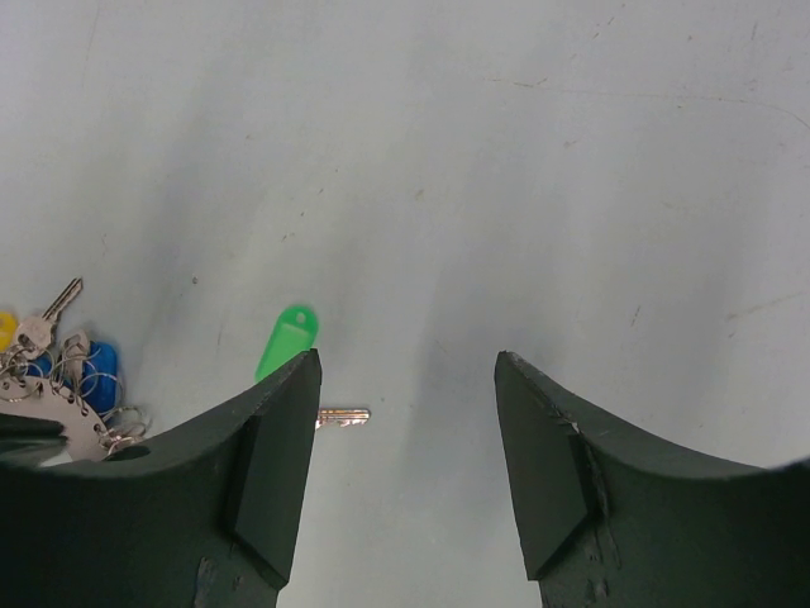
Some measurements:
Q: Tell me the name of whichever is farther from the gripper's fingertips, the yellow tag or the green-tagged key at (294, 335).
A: yellow tag
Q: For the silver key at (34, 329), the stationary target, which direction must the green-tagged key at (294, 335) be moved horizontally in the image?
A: left
